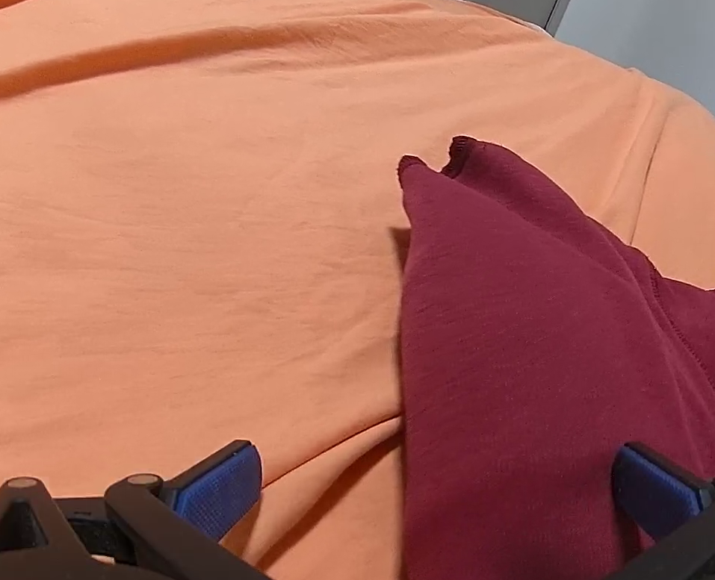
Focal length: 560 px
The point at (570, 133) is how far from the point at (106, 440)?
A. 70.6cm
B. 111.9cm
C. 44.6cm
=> C
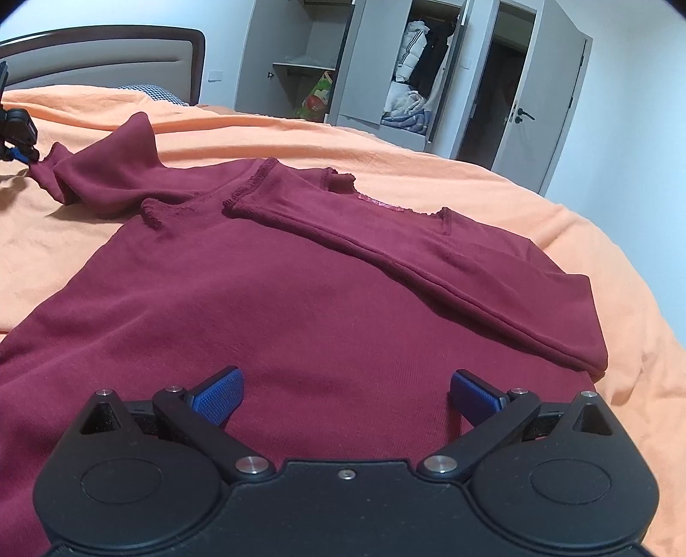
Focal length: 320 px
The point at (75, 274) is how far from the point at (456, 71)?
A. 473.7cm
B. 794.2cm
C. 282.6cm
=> C
